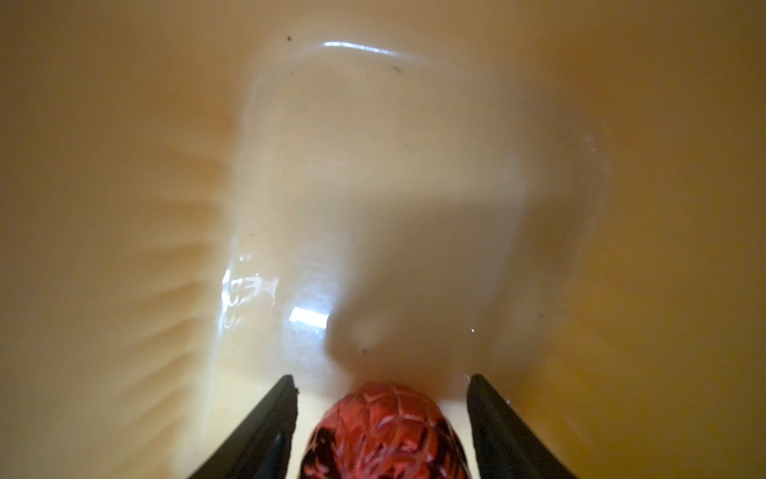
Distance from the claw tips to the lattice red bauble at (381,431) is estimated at 12mm.
